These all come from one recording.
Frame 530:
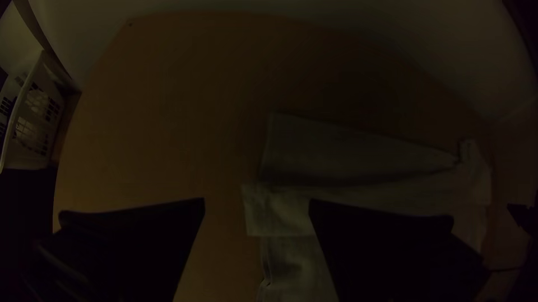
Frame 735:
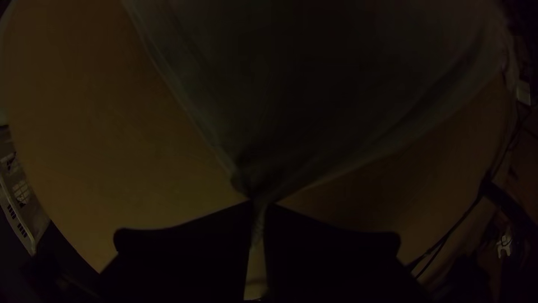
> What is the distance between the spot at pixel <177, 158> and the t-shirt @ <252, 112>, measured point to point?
Around 5.6cm.
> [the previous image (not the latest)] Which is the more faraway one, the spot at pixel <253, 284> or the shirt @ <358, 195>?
The shirt @ <358, 195> is farther.
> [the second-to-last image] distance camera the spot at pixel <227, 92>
The spot at pixel <227, 92> sits about 21.9cm away.
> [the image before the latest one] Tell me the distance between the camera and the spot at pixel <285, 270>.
Somewhere near 16.4cm.
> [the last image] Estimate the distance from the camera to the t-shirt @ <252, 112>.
Maybe 10.7cm.
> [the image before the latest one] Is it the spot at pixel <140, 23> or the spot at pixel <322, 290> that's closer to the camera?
The spot at pixel <322, 290>, I think.
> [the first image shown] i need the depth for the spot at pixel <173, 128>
About 19.9cm from the camera.
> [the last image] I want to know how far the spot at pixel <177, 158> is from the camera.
It's about 11.6cm away.
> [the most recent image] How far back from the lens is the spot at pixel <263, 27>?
Depth: 9.0cm.
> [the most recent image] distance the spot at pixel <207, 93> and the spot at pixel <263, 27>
~4.9cm
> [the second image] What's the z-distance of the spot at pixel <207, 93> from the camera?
Maybe 10.4cm.
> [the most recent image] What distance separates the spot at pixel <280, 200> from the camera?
Approximately 11.7cm.
